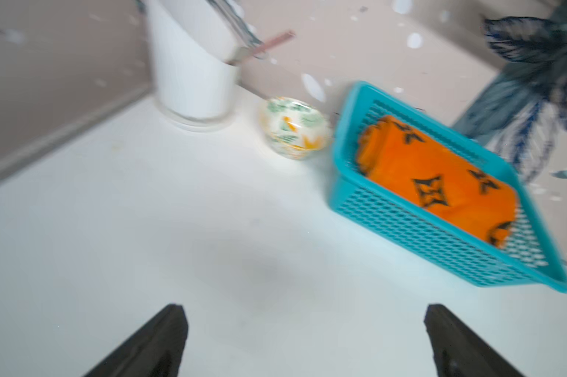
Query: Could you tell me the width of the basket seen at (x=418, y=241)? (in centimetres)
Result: about 34.8 cm
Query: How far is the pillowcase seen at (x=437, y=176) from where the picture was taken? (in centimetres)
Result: about 40.2 cm
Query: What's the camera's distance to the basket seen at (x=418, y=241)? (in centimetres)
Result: about 36.1 cm
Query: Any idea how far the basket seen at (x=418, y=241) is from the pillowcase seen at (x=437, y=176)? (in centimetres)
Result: about 10.8 cm
